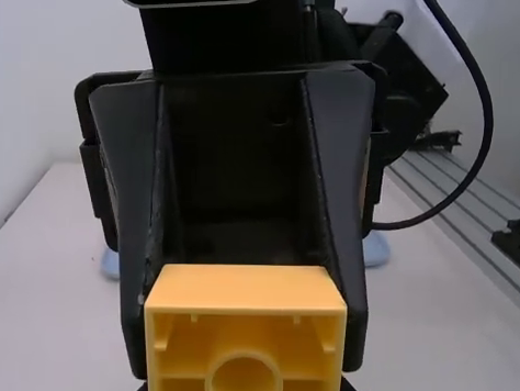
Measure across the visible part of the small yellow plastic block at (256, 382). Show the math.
True size ~ 3.2 cm
Opposite edges: (149, 382), (339, 382)
Size in the image = 339 - 149 = 190 px
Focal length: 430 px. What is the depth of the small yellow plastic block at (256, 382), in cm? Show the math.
Depth = focal length * true size / size in the image = 430 * 3.2 / 190 = 7.2 cm
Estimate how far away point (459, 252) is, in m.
0.589
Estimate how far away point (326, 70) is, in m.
0.121
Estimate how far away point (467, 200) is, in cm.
65.4
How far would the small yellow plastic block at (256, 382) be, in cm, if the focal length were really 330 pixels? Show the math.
Depth = focal length * true size / size in the image = 330 * 3.2 / 190 = 5.6 cm
